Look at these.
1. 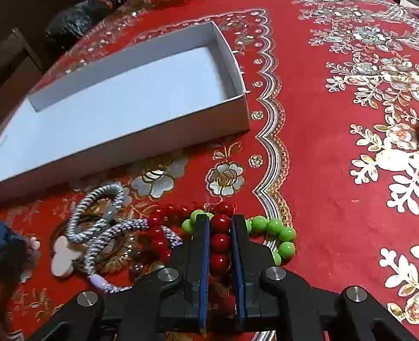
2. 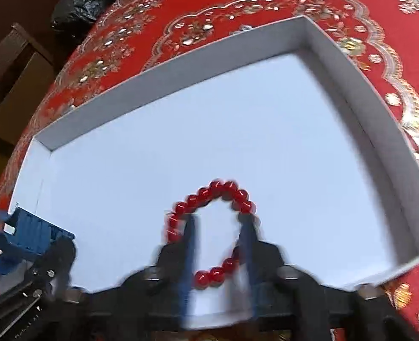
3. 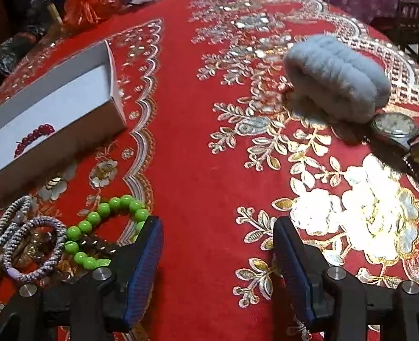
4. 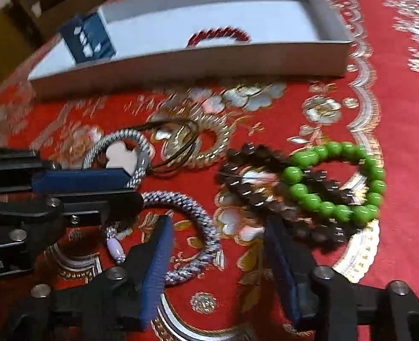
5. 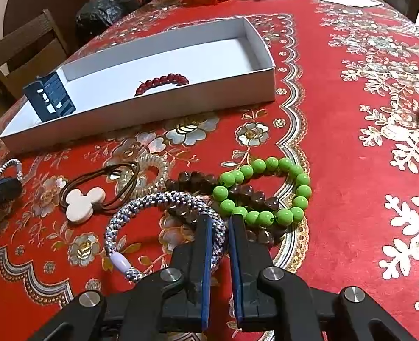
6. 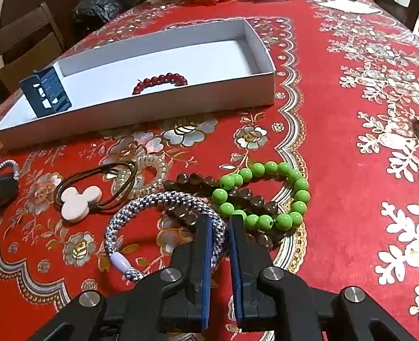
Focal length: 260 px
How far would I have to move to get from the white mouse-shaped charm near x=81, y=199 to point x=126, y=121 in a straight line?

0.096 metres.

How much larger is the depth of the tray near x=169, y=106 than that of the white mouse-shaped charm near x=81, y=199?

0.051 metres.

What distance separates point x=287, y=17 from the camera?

0.454 metres.

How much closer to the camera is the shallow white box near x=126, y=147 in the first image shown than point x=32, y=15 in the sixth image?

0.511 metres.

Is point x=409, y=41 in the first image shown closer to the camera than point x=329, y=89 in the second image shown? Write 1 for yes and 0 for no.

0

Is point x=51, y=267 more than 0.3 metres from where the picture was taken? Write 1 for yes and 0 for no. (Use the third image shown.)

0

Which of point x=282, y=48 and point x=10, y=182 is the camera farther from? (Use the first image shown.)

Point x=282, y=48.

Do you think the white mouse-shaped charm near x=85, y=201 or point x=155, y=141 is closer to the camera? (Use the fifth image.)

The white mouse-shaped charm near x=85, y=201.

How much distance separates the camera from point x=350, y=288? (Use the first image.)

0.064 metres.

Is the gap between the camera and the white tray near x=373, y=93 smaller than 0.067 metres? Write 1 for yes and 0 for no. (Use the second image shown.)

0

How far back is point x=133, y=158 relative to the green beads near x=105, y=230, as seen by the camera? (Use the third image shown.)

0.038 metres.

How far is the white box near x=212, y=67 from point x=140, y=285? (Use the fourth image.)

0.179 metres.

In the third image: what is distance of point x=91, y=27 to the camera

0.600 metres.

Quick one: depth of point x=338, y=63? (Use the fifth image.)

0.272 metres.

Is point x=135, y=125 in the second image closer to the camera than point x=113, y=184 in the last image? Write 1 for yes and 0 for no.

0

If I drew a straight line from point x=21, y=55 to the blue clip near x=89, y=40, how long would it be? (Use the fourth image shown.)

0.704 metres.

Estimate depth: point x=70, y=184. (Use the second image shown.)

0.248 metres.

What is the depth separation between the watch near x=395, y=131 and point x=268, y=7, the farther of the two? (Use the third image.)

0.228 metres.

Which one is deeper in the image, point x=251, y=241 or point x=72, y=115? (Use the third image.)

Point x=72, y=115.

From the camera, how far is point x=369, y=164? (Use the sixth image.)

0.170 metres.

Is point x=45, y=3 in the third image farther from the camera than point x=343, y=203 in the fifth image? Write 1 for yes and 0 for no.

1

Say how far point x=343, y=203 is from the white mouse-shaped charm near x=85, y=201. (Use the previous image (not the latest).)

0.183 metres.

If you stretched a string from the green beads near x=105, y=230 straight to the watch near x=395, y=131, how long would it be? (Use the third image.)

0.201 metres.

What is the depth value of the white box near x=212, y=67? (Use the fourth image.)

0.206 metres.

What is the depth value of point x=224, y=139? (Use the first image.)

0.212 metres.

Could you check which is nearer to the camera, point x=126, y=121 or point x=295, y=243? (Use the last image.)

Point x=295, y=243.

